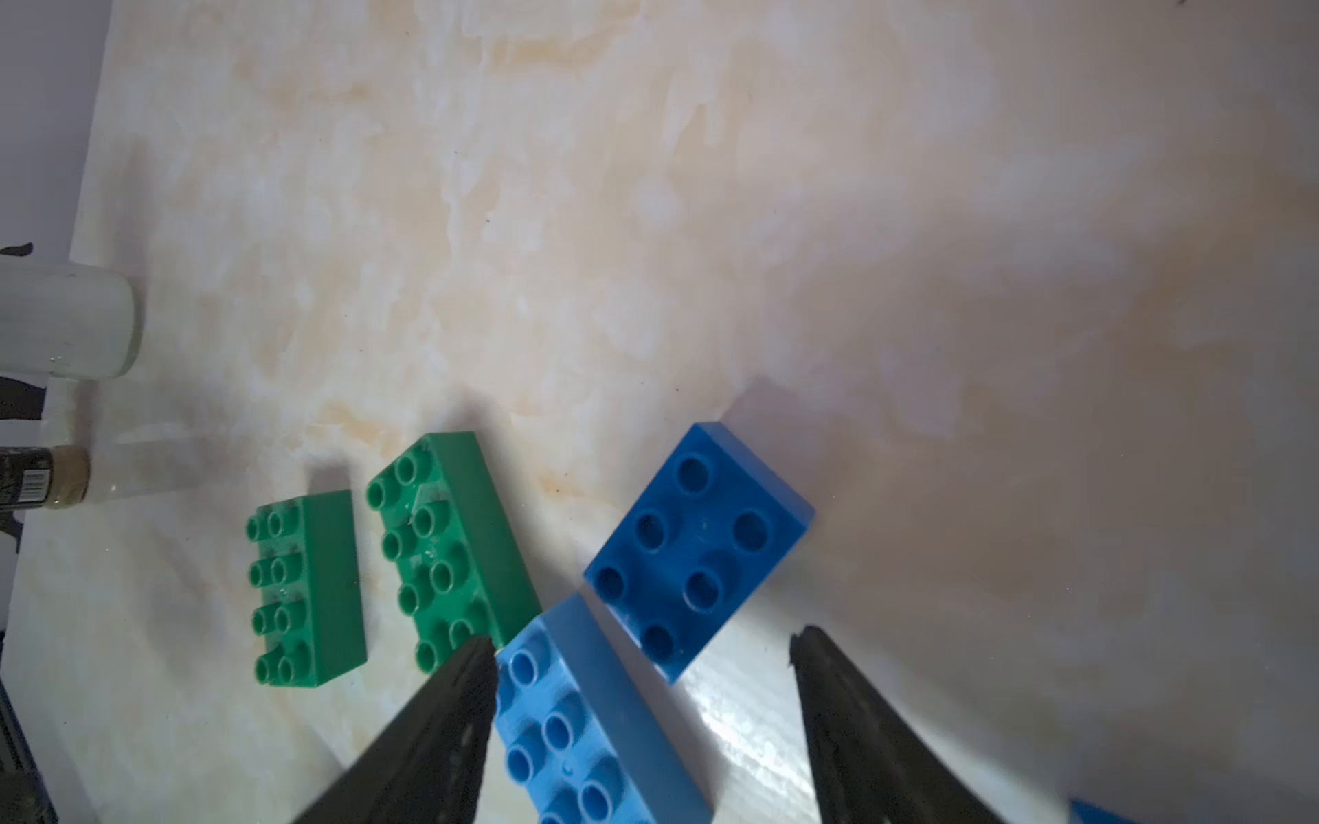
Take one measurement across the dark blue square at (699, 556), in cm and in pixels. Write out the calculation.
Physical span ≈ 3.2 cm
Opposite edges: (637, 502), (747, 598)
Apparent span = √((747 − 637)² + (598 − 502)²) = 146 px
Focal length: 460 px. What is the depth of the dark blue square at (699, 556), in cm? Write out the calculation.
Distance = focal length × physical span / apparent span = 460 × 3.2 / 146 = 10.1 cm
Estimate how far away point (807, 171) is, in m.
0.12
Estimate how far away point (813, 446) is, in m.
0.12
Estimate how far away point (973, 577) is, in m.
0.10
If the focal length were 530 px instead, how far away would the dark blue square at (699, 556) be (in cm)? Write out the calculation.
Distance = focal length × physical span / apparent span = 530 × 3.2 / 146 = 11.6 cm
